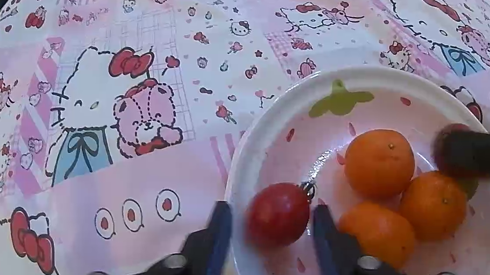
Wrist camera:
From where the picture was taken, the white plate is about one hundred fifty-six millimetres away.
The vector from the red cherry tomato at (279, 214) to the white plate at (265, 134) has a length of sixty-two millimetres.
Side to side, the width of the red cherry tomato is about twenty-six millimetres.
Between the red cherry tomato and the Hello Kitty cloth, the nearer to the camera turns out to be the red cherry tomato.
